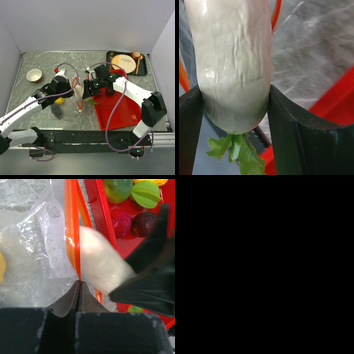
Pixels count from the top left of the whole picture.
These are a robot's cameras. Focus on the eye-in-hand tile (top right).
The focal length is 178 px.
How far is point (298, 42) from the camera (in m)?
0.25
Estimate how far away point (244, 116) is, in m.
0.12
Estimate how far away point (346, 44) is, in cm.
21.1
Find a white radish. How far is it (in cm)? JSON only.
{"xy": [229, 39], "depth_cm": 9.8}
